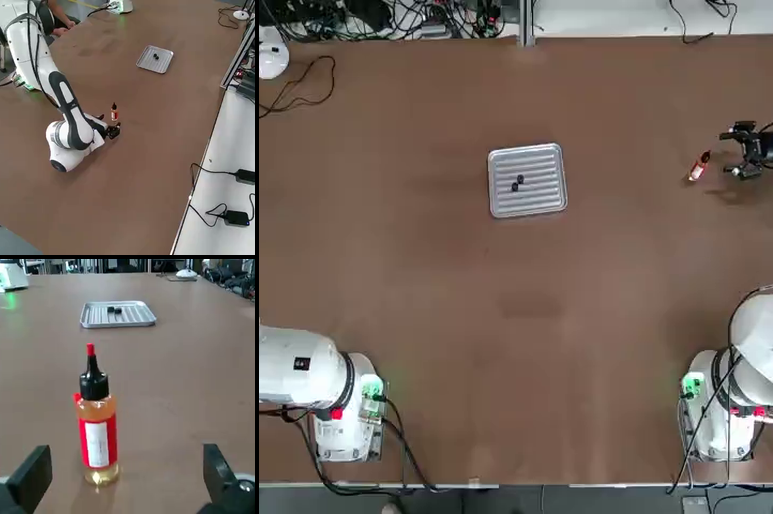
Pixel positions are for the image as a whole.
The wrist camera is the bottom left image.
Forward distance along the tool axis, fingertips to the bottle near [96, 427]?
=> 4.8 cm.
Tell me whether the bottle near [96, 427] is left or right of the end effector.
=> Left.
